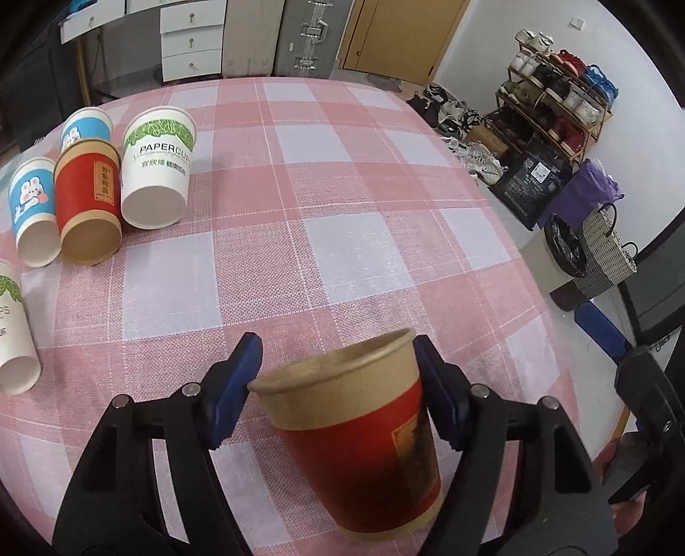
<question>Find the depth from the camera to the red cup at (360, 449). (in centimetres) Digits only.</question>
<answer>6.9</answer>
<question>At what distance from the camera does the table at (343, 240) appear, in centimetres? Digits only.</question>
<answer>21.1</answer>
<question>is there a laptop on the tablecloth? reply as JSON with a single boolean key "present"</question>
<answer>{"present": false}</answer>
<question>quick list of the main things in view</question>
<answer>paper cups, checkered tablecloth, shoe rack with shoes, white drawers, trash bin, bags, door</answer>
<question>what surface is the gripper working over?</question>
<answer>table with a pink and white checkered cloth</answer>
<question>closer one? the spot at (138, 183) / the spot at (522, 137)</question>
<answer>spot at (138, 183)</answer>
